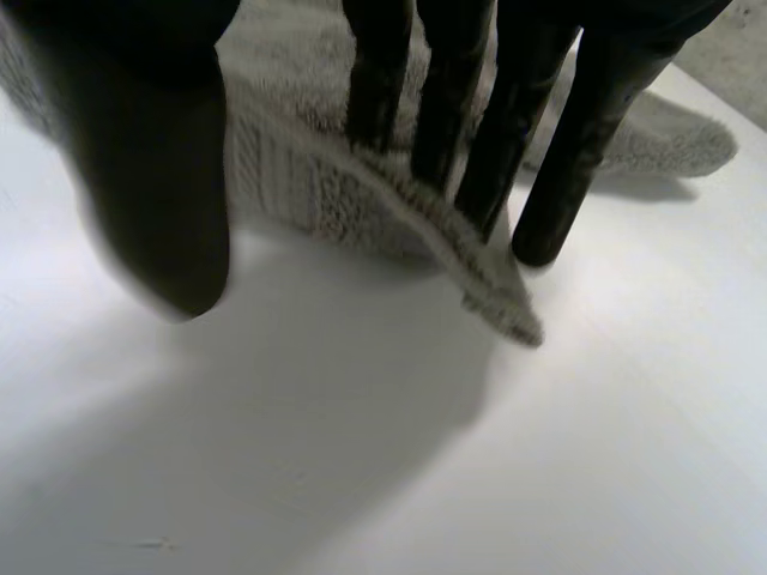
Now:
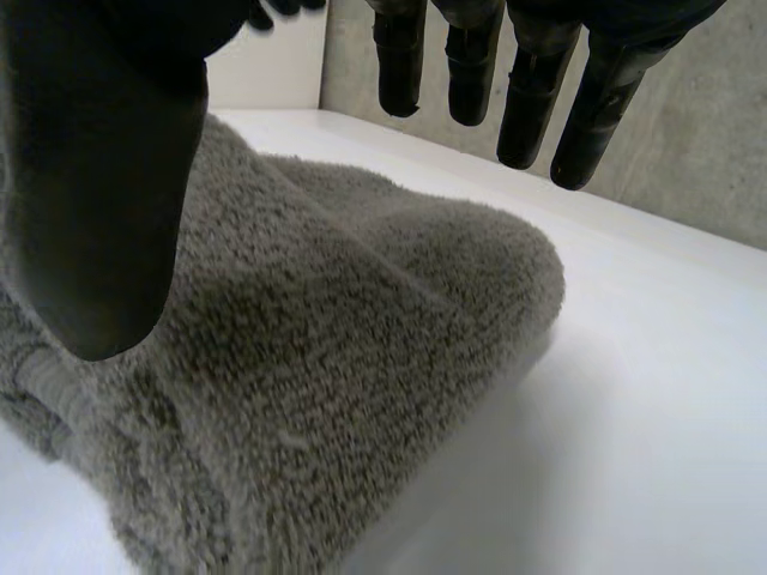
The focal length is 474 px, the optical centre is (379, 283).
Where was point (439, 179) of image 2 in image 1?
out of view
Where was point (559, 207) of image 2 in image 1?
out of view
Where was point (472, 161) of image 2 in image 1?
out of view
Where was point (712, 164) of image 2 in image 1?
out of view
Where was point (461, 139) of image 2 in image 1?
out of view
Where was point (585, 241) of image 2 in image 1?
out of view
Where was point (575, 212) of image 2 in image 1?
out of view
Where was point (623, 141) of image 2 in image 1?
out of view
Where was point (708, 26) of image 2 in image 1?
out of view
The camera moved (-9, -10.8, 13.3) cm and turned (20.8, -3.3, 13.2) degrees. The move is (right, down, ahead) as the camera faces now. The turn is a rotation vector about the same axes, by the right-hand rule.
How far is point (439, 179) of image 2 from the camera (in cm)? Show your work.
In image 1: out of view, so can't triangulate
Depth by eye ≈ 59.0 cm
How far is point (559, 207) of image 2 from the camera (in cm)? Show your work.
In image 1: out of view, so can't triangulate
Depth by eye ≈ 55.6 cm
